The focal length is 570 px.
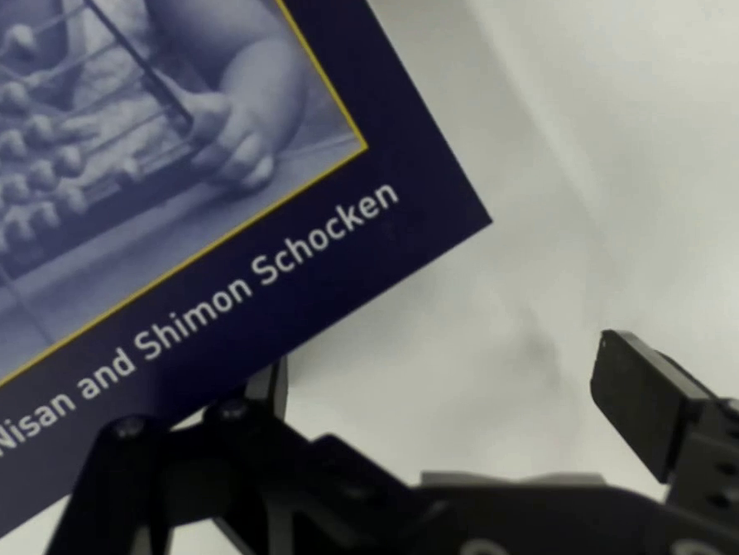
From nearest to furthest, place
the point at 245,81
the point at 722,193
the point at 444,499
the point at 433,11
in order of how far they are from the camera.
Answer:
1. the point at 444,499
2. the point at 245,81
3. the point at 433,11
4. the point at 722,193

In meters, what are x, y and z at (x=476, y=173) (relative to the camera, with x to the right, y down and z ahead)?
(0.029, -0.029, 0.160)

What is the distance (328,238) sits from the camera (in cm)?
11.6

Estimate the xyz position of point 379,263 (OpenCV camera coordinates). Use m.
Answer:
(0.002, -0.003, 0.119)

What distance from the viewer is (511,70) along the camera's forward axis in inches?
6.16

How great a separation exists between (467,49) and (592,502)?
11.5cm

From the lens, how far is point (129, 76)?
102mm

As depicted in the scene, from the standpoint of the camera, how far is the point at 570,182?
0.165 metres

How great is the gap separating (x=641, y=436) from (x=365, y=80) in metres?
0.105

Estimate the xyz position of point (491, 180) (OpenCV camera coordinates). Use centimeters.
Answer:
(3.4, -2.7, 16.1)

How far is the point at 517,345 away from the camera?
171 mm

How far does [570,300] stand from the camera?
0.563 ft

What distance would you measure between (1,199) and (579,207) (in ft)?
0.474

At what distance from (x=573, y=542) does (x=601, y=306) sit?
10.7 cm

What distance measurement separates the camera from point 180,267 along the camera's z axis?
0.364 feet

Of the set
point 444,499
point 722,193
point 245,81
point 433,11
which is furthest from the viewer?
point 722,193

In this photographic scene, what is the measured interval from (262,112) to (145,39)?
0.025m

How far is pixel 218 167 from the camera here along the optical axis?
10.8cm

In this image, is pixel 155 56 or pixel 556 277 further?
pixel 556 277

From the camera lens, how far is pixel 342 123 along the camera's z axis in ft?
0.365

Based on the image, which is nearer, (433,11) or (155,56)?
(155,56)

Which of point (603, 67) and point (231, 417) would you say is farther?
point (603, 67)

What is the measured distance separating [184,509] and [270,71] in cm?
8.6
